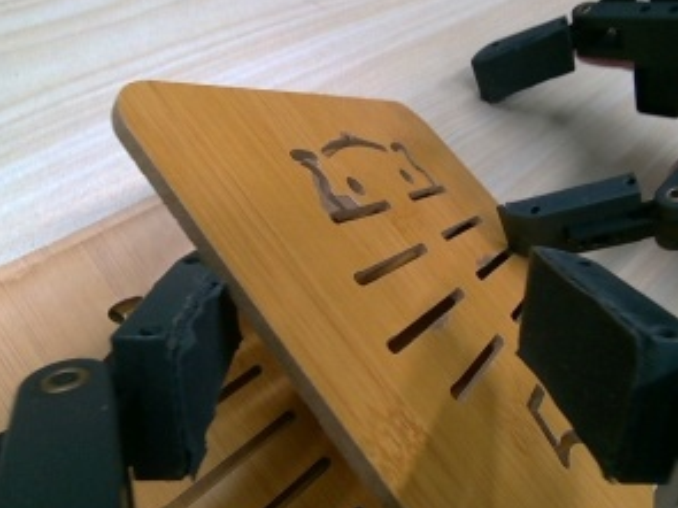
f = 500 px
Input: Measure the straight-line distance from pixel <543, 348> to the board at <334, 281>. Roughly is fine. Say it as you would aloud.
Output: forty-three millimetres
Input: How far into the scene is pixel <90, 33>, counting from the camera? Roughly is fine. Say it as you would aloud.
Output: one hundred eighty-four millimetres
Input: Compute the depth of the board at <334, 281> in camera coordinates. Roughly is fine. Say it as you would aloud.
Output: one hundred seven millimetres
Input: Can you tell me whether pixel <529, 79> or pixel <543, 348> is closer to the camera?
Output: pixel <543, 348>
